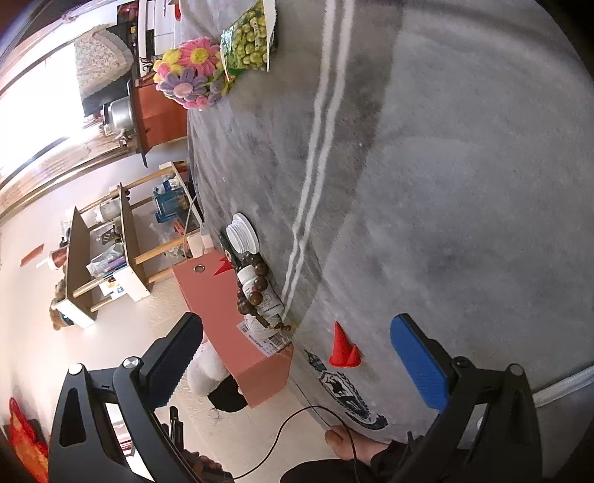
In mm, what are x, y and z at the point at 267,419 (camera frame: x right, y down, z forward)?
(-81, 535, 547)

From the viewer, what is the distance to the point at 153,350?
0.07 metres

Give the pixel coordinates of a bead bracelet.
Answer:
[257, 282]

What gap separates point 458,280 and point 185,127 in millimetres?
1520

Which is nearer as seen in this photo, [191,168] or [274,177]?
[274,177]

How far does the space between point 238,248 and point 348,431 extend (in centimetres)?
39.1

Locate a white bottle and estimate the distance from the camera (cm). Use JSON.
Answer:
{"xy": [266, 304], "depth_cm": 30.8}

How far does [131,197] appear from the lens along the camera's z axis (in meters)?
1.03

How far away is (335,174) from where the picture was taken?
132mm

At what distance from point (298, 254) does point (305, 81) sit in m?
0.15

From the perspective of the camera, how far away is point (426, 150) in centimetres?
7.9

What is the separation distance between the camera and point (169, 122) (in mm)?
1064

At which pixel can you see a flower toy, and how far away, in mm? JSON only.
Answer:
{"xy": [193, 73], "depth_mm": 140}

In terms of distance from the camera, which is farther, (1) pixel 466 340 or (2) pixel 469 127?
(1) pixel 466 340

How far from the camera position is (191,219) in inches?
34.07

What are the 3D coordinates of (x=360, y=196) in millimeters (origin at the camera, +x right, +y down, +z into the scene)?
(38, -28, 124)

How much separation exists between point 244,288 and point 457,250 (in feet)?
0.93

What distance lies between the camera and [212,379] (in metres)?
0.36

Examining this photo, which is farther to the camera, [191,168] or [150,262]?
[150,262]

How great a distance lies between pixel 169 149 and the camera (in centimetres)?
140.2

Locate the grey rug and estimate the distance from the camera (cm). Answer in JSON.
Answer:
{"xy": [464, 186], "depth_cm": 7.2}

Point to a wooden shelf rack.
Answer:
[78, 254]

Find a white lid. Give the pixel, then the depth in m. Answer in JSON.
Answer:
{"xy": [244, 237], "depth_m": 0.291}
